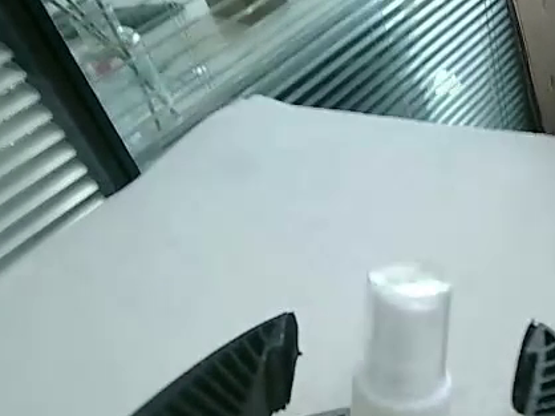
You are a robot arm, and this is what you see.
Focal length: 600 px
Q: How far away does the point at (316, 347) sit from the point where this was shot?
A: About 38.5 cm from the camera.
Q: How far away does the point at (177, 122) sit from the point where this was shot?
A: About 77.2 cm from the camera.
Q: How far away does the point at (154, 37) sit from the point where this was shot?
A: About 74.7 cm from the camera.
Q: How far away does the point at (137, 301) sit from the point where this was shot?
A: About 49.6 cm from the camera.
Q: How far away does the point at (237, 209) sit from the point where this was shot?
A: About 55.6 cm from the camera.
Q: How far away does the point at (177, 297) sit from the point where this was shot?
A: About 48.1 cm from the camera.
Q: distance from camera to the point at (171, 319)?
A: I'd estimate 46.0 cm.
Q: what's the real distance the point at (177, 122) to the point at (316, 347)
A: It comes to 45.9 cm.
